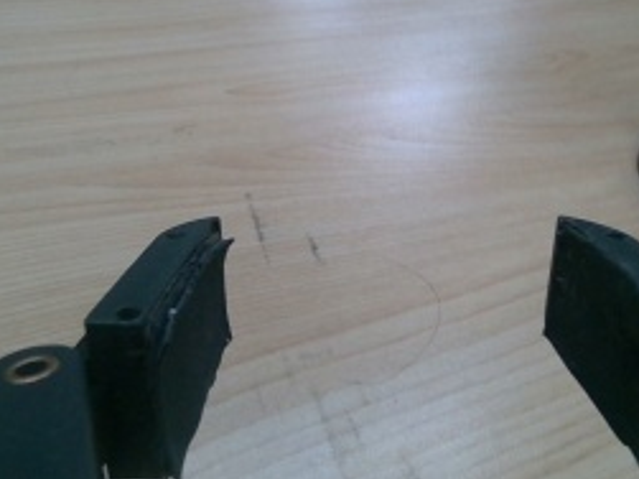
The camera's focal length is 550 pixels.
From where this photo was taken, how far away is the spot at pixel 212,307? 0.092 metres
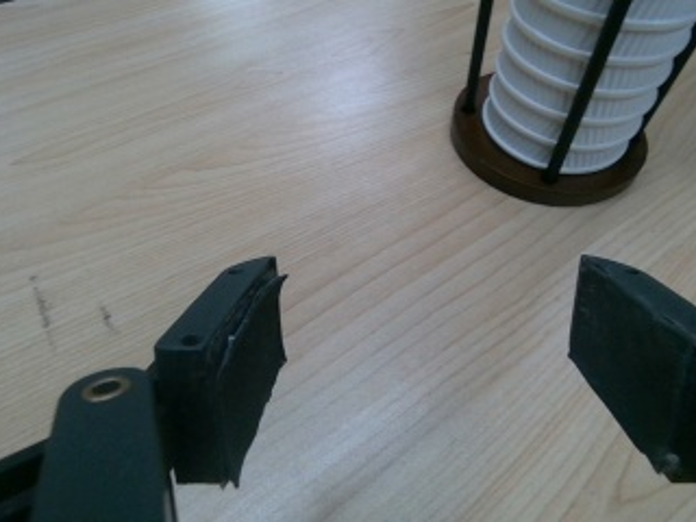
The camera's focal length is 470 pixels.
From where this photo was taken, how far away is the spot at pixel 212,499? 0.159 metres
